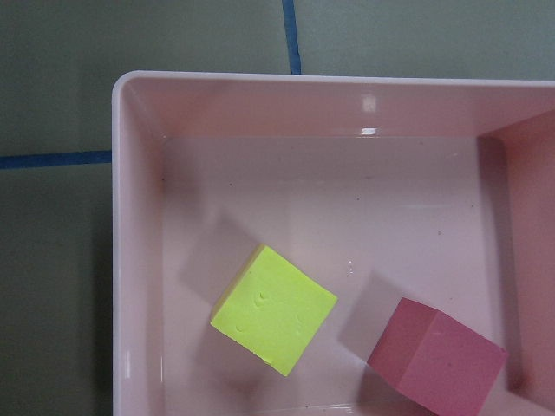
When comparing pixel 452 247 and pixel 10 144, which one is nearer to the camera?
pixel 10 144

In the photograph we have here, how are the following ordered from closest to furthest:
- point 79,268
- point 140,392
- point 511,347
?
point 140,392 → point 79,268 → point 511,347

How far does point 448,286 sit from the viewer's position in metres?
0.349

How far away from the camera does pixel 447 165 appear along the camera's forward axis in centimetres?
35.9

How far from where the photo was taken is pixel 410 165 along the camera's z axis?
0.354 metres

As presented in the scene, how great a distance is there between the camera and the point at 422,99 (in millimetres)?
277

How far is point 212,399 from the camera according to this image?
0.316 meters

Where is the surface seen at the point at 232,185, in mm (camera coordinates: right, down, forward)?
(-37, -21, 332)

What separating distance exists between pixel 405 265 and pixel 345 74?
0.576ft

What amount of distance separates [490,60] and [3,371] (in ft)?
1.600

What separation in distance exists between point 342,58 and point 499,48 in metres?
0.154

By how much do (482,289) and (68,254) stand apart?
1.135 feet

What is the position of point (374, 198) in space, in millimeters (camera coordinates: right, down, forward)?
(83, -10, 347)

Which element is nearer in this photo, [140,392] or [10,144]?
[140,392]

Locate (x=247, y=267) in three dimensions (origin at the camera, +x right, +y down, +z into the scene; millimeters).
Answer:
(-21, 40, 282)

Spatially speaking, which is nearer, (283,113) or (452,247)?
(283,113)

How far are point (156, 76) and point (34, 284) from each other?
19.3 cm

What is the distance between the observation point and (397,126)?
0.333 metres

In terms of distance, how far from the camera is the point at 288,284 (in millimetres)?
272

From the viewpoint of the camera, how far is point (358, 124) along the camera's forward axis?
322 mm

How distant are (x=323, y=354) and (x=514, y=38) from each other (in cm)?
34.3

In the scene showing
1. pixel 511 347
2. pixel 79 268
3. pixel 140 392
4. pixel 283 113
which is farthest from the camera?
pixel 511 347

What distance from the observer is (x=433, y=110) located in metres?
0.298
